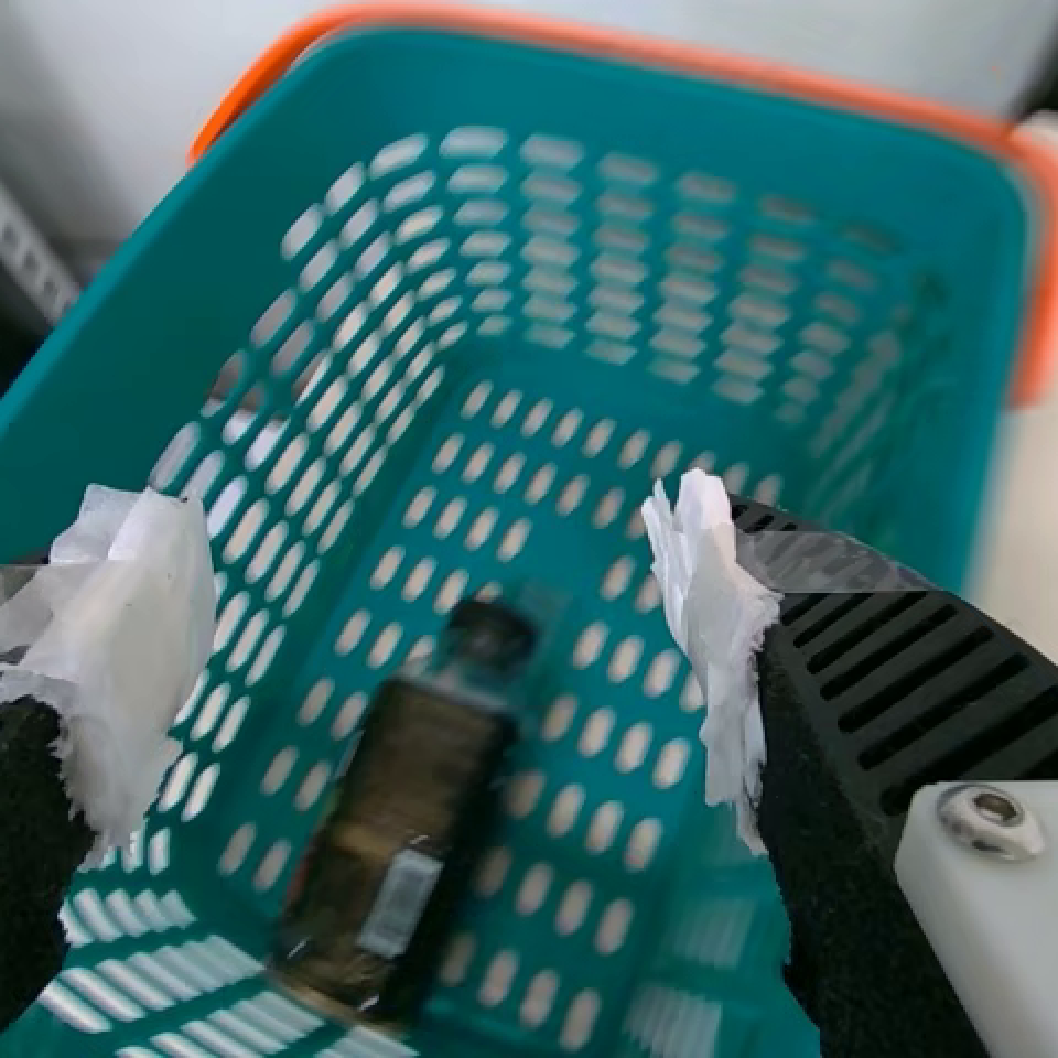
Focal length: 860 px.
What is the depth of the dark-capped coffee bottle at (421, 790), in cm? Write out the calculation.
Real size ≈ 16.8 cm
Edge pixels: (326, 1013), (502, 602)
Size in pixels = √((502 - 326)² + (1013 - 602)²) = 447 px
Depth = focal length · real size / size in pixels = 860 · 16.8 / 447 = 32.3 cm
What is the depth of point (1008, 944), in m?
0.060
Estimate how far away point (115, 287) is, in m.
0.264
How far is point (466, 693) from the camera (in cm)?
33.9
